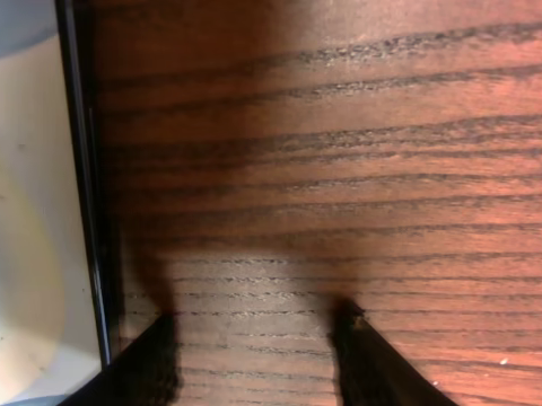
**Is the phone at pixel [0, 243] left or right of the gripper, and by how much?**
left by 6 centimetres

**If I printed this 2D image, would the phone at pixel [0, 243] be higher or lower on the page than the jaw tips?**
higher

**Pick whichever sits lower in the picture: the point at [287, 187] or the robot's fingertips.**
the robot's fingertips

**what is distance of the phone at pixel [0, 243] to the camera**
8 centimetres

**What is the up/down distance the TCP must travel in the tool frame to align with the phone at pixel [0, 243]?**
up by 3 centimetres

